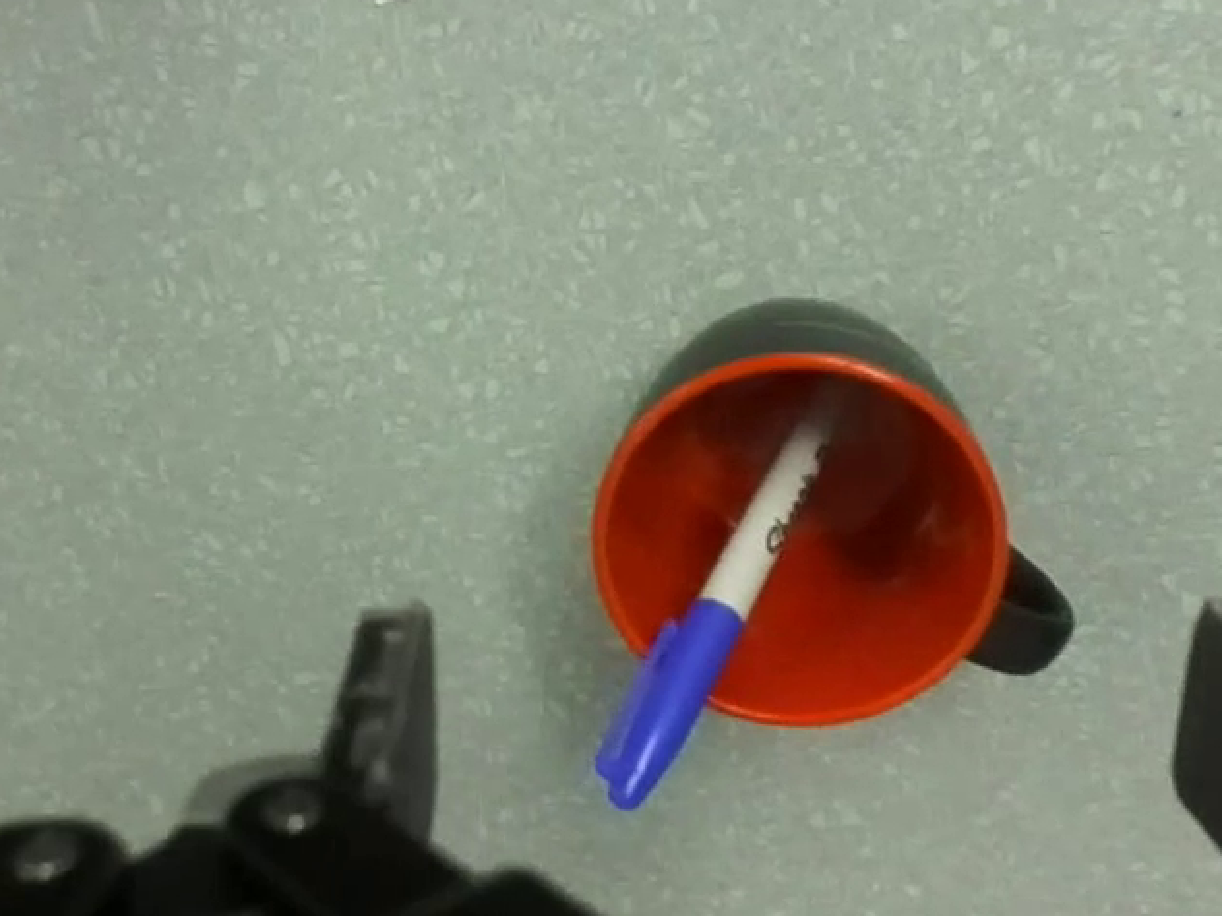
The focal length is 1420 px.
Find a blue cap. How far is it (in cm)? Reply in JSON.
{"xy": [688, 653], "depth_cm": 31.3}
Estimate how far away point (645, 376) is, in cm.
39.0
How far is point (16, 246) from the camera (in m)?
0.409
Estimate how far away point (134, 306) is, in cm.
40.9
